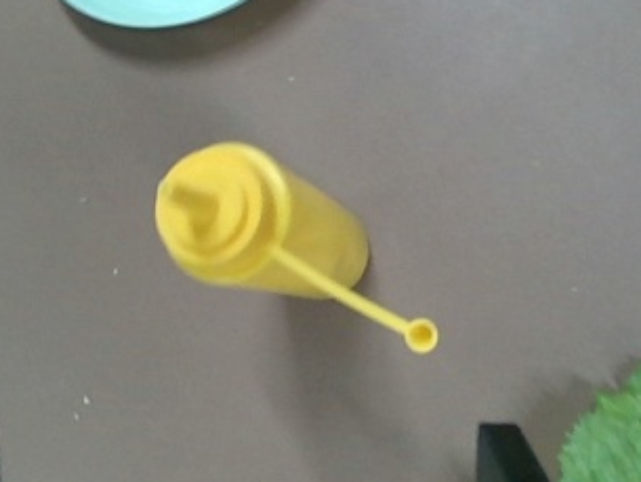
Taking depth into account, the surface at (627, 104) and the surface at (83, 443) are 32 cm apart.
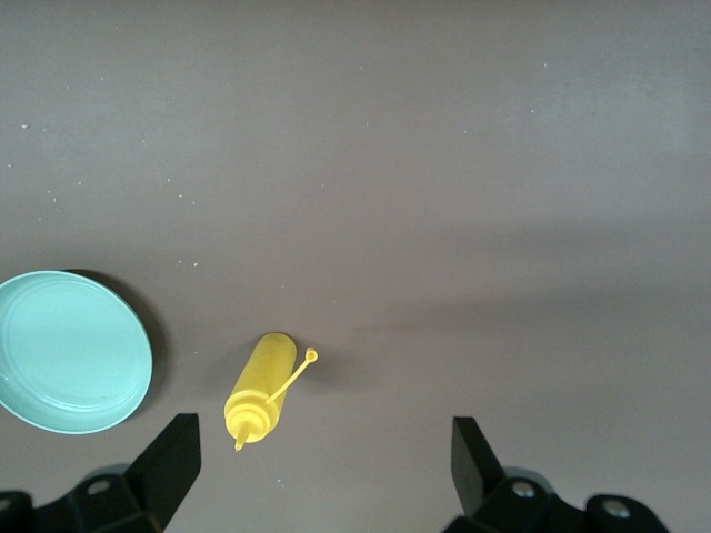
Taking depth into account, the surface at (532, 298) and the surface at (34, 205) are 56 cm apart.
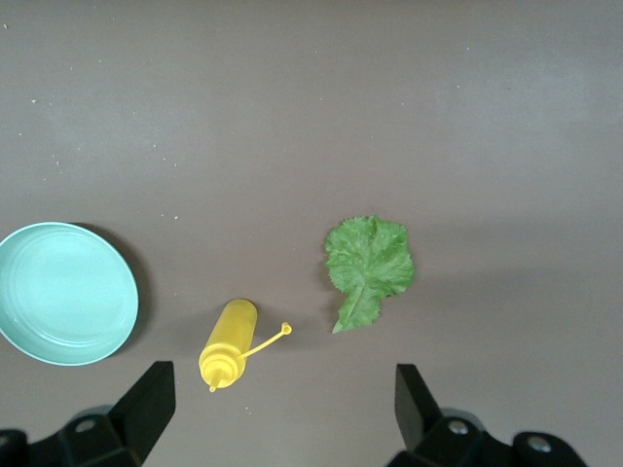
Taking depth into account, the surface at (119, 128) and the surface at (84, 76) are 7 cm apart.
